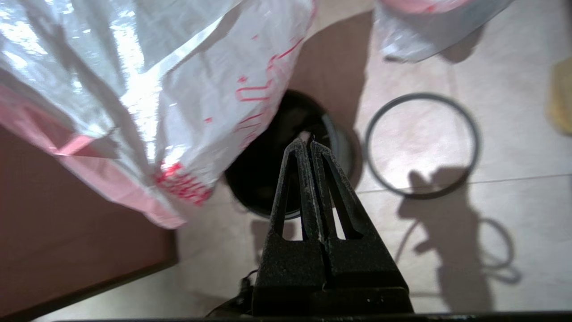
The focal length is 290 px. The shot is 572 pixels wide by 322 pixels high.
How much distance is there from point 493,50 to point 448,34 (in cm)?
10.3

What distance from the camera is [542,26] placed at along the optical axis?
585mm

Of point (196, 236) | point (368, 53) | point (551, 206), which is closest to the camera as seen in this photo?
point (551, 206)

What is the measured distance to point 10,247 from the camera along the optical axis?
2.031 ft

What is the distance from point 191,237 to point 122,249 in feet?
0.69

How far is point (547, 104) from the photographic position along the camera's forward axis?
581mm

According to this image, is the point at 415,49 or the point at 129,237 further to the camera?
the point at 129,237

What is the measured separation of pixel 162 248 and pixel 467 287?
0.90 metres

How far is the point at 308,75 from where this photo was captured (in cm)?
81.1

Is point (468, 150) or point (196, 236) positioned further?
point (196, 236)

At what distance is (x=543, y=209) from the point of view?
1.922ft

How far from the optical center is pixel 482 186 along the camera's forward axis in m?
0.63

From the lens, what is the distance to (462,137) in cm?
64.6

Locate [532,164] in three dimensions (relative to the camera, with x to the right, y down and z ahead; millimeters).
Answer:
(510, 7, 593)

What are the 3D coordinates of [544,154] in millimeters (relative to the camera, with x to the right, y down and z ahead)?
(528, -14, 585)

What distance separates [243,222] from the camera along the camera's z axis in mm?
898

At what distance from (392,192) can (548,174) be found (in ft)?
1.01

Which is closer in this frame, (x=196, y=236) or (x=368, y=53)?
(x=368, y=53)

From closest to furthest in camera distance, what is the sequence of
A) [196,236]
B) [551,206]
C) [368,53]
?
1. [551,206]
2. [368,53]
3. [196,236]

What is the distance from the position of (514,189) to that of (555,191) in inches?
2.66

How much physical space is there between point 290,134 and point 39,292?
707 mm

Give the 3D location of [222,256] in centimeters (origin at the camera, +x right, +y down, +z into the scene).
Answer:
(-21.5, 30.7, 92.7)

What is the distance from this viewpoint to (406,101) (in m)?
0.70
